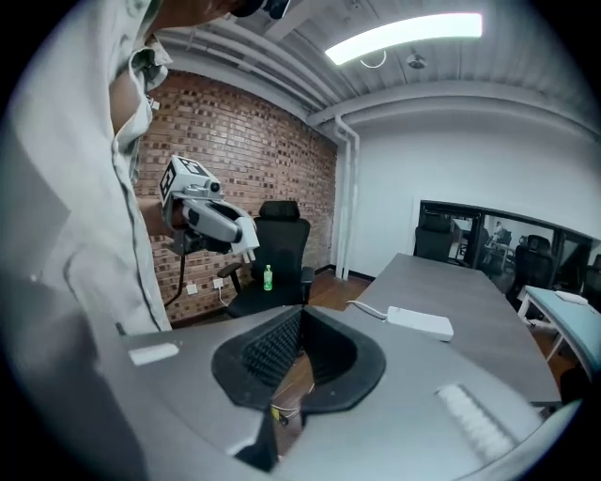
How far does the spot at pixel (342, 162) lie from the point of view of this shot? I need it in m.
That's 2.177 m.
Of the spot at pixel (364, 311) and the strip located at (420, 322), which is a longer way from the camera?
The spot at pixel (364, 311) lies farther out.
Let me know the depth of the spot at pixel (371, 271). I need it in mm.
It's roughly 2014 mm from the lens.
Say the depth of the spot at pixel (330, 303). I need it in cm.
About 157.7 cm.
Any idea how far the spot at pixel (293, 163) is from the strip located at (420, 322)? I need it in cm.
About 179.4 cm, straight-line.
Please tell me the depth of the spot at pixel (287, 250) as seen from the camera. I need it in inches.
Close to 43.7 in.
